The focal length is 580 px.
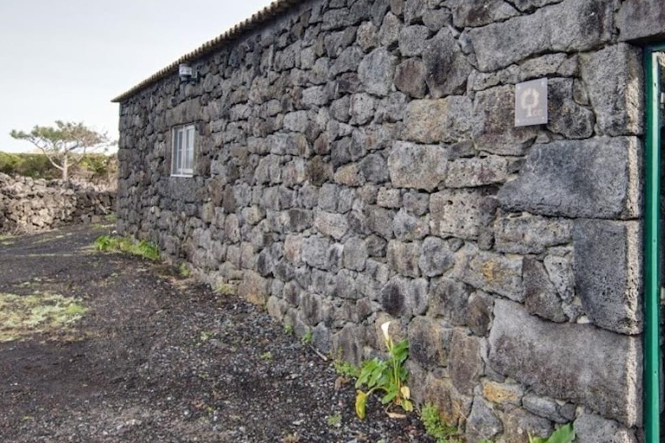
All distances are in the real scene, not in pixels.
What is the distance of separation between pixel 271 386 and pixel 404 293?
139cm

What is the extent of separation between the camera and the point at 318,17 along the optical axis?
5.22 m

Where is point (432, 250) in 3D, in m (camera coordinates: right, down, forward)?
(0.67, 0.18, 3.79)

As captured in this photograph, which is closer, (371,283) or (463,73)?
(463,73)

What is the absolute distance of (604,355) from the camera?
2.62m

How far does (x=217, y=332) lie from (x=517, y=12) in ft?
14.3

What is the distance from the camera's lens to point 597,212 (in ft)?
8.48

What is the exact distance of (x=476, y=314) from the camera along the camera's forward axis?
342 cm

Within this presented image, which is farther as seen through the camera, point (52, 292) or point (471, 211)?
point (52, 292)

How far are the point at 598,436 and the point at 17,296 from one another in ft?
23.6

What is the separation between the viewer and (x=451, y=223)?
3567mm

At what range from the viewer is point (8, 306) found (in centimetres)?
742

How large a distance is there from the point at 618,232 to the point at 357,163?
2485 mm

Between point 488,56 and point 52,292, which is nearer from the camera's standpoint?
point 488,56

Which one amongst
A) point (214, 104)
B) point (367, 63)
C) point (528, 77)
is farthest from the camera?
point (214, 104)

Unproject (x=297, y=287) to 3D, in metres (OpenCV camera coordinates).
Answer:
(-0.28, 0.60, 5.75)

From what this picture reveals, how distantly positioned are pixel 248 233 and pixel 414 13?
3.78 meters

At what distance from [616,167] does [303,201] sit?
350cm

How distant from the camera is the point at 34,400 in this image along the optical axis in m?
4.74

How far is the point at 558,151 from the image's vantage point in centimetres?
277

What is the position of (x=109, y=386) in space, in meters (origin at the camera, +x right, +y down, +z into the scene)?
(-1.63, 1.22, 4.95)

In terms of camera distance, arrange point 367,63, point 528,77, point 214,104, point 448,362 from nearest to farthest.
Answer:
point 528,77 < point 448,362 < point 367,63 < point 214,104

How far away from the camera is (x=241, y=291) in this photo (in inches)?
279
